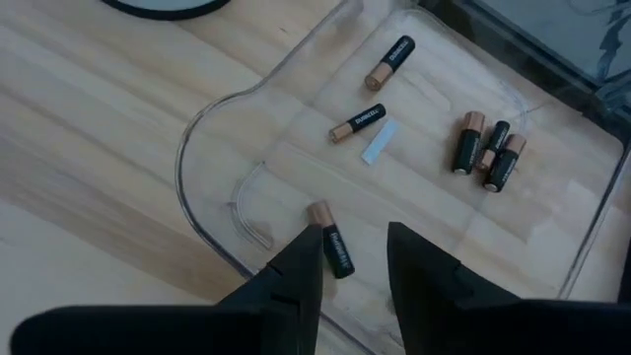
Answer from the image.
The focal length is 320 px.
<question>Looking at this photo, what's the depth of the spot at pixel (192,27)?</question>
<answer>Approx. 22.1 centimeters</answer>
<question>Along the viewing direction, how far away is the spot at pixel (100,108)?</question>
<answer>Approx. 19.8 centimeters</answer>
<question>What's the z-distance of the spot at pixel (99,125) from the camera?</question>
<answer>Approx. 19.6 centimeters</answer>
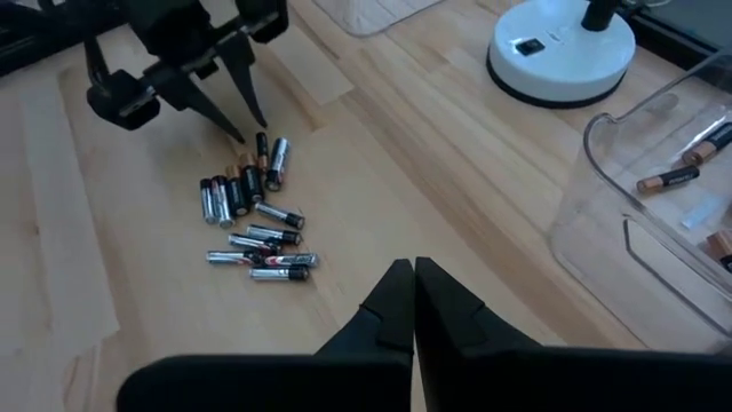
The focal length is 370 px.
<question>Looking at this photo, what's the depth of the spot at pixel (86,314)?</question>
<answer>Approx. 28.3 centimeters</answer>
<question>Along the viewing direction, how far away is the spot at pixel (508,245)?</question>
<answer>Approx. 27.4 centimeters</answer>
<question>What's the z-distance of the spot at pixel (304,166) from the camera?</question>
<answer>Approx. 33.2 centimeters</answer>
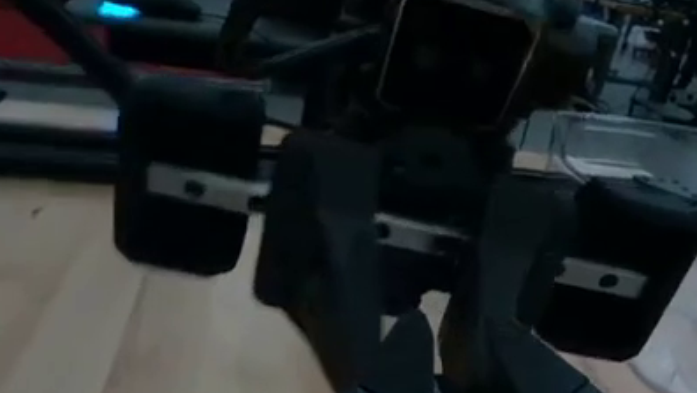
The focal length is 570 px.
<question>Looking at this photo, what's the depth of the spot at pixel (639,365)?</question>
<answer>Approx. 35.5 centimeters</answer>
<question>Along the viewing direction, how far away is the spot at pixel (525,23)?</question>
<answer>Approx. 17.2 centimeters</answer>
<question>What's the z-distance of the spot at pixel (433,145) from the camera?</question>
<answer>Approx. 19.4 centimeters</answer>
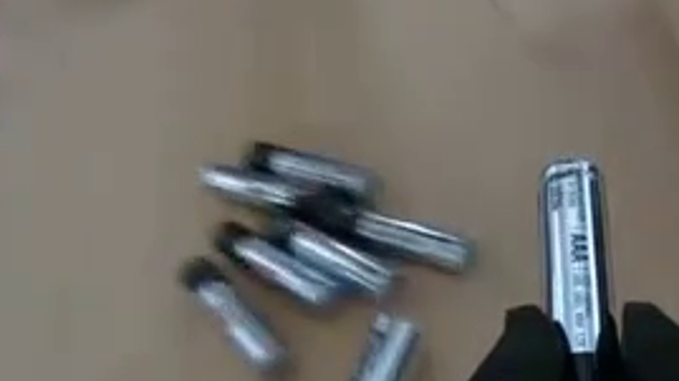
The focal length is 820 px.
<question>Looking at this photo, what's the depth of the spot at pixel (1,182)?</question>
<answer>Approx. 29.4 centimeters</answer>
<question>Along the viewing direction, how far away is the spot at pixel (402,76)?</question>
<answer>Approx. 27.3 centimeters</answer>
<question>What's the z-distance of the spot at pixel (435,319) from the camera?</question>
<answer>Approx. 20.7 centimeters</answer>
